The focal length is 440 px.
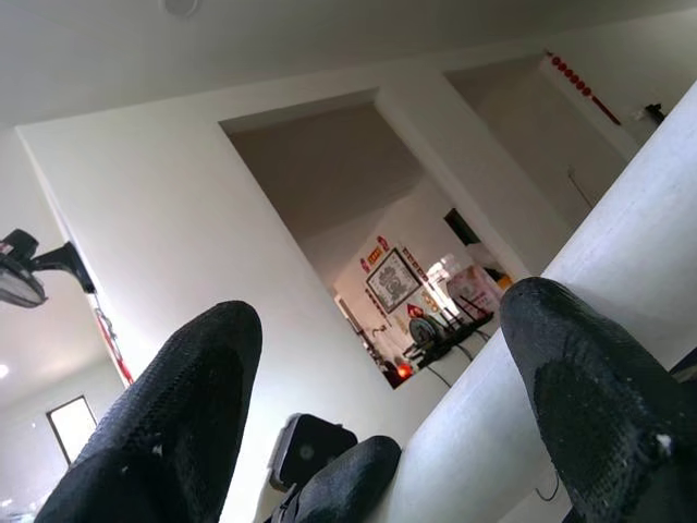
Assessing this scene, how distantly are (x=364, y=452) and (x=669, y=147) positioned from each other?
5.11 inches

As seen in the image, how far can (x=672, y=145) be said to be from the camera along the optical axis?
8.3cm

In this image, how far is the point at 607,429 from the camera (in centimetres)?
6.3

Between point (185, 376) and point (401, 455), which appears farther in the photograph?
point (401, 455)

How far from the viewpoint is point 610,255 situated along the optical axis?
8.9 centimetres

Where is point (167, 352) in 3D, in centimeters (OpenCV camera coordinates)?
(-2.9, 1.5, 7.3)

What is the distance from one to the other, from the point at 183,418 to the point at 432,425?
0.305 ft

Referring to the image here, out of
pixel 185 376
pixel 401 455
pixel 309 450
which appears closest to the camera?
pixel 185 376

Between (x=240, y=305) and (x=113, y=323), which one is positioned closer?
(x=240, y=305)

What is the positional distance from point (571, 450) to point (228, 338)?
60mm

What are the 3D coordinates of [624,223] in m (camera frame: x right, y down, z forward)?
(0.054, -0.007, 0.088)

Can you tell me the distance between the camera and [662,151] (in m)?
0.085

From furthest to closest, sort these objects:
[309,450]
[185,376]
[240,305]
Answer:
[309,450] > [240,305] > [185,376]

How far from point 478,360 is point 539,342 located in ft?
0.142

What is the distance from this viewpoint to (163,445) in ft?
0.191

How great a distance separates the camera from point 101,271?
91.9 centimetres

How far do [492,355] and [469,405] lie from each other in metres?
0.016

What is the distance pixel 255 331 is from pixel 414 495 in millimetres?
82

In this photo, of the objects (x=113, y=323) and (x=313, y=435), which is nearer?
(x=313, y=435)

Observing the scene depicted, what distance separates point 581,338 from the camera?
0.226ft

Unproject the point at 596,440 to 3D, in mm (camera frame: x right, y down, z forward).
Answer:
(37, 26, 66)

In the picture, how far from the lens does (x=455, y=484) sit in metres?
0.124

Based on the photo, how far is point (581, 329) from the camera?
7.0cm
